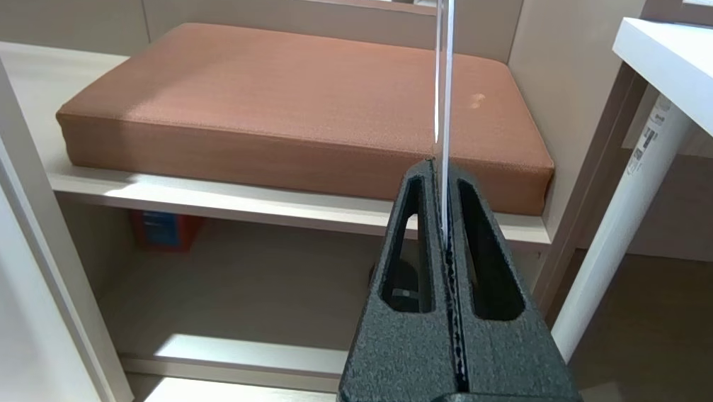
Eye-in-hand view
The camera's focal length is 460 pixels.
Prompt: Locate a brown cushion with one point.
Response: <306, 100>

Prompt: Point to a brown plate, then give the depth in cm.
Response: Not in the image

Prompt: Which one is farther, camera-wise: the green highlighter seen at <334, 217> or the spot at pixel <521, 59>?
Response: Green highlighter not found

Prompt: If I'm looking through this camera, how far away is the spot at pixel <35, 178>? (in cm) Roughly is fine.
Response: 55 centimeters

